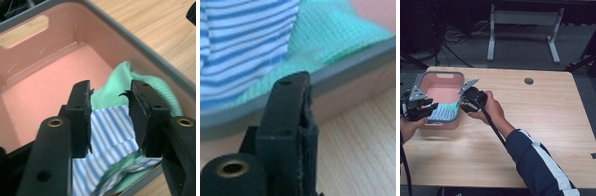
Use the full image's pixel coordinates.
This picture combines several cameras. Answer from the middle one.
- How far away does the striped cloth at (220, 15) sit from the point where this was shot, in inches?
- 8.4 inches
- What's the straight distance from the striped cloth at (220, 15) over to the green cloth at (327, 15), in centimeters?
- 5.9 centimeters
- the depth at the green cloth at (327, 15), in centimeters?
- 21.9 centimeters
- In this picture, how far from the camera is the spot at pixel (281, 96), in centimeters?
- 8.9 centimeters
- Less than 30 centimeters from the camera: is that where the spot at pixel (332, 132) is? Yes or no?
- Yes
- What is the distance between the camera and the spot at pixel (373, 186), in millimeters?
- 214 millimeters
